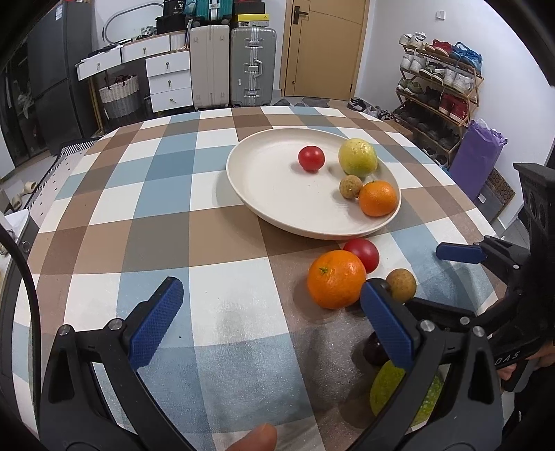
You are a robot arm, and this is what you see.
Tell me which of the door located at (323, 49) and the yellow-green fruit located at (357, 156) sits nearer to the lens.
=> yellow-green fruit
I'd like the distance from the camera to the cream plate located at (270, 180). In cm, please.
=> 24.3
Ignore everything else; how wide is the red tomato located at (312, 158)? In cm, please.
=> 3.3
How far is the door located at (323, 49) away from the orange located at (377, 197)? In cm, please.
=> 267.3
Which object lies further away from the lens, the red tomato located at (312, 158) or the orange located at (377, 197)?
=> red tomato
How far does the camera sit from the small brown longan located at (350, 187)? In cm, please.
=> 21.2
